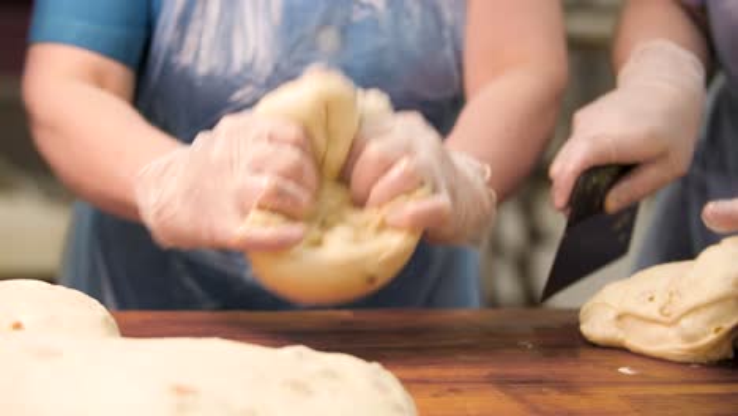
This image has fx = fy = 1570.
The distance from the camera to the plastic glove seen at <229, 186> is 1.3 m.
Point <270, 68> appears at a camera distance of 1.6 m.
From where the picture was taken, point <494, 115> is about 1.6 m away.
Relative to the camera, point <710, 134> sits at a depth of 1.7 m.
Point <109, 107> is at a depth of 1.5 m.
